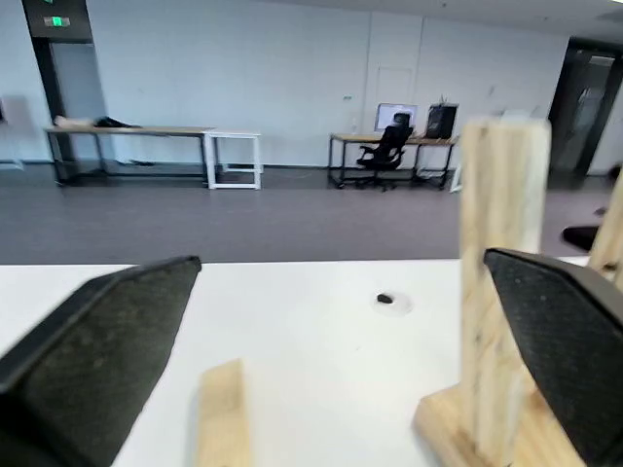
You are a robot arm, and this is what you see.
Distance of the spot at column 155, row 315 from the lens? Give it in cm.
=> 7.3 centimetres.
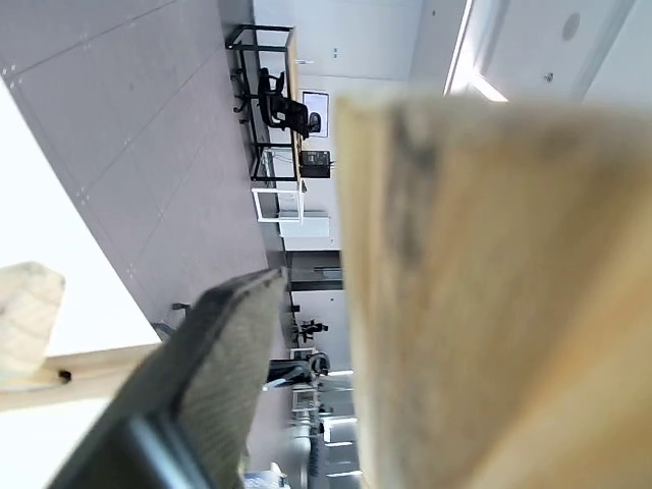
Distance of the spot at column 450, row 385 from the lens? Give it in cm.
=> 6.1 centimetres.
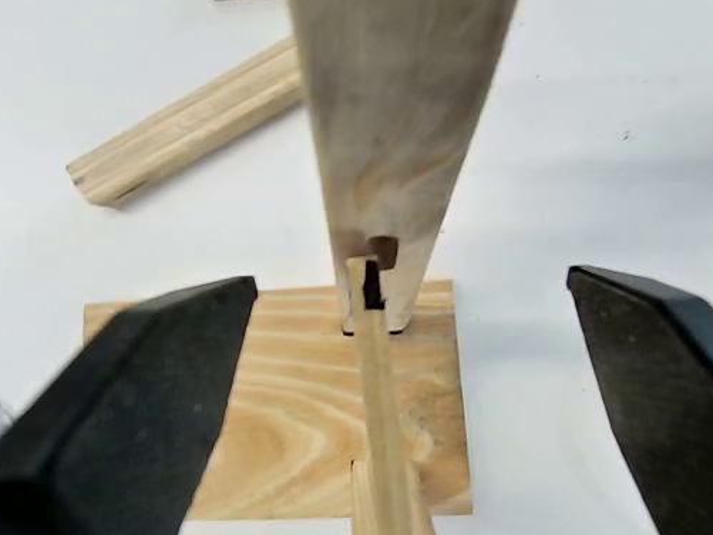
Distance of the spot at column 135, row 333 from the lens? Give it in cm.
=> 6.5 centimetres.
